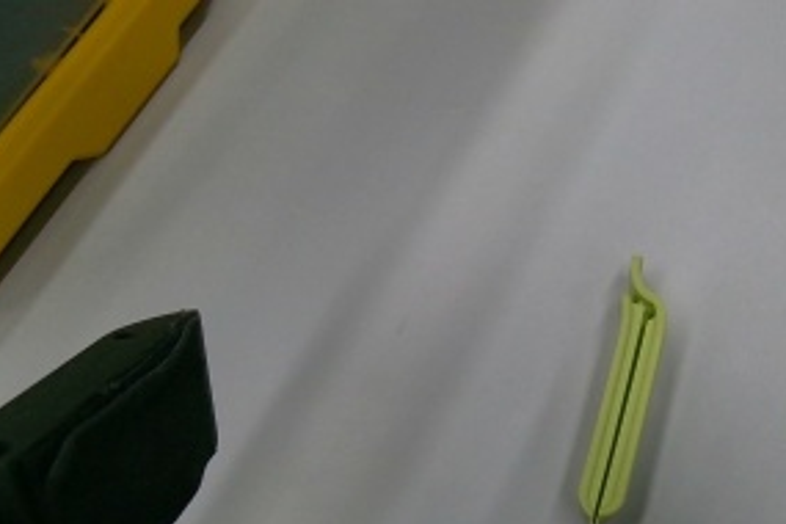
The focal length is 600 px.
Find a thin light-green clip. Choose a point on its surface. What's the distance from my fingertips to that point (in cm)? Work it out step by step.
Where the fingertips would meet: at (517, 371), depth ≈ 11.4 cm
Thin light-green clip: at (643, 310), depth ≈ 14.9 cm
Forward = object depth − fingertip depth = 14.9 − 11.4 = 3.5 cm
Right of the fingertips ≈ 3.4 cm
Down from the fingertips ≈ -1.3 cm
Straight-line distance = √(forward² + right² + down²) = √(3.5² + 3.4² + (-1.3)²) = 5.0 cm
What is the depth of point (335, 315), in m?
0.177
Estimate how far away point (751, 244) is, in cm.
16.0
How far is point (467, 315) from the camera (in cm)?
16.8
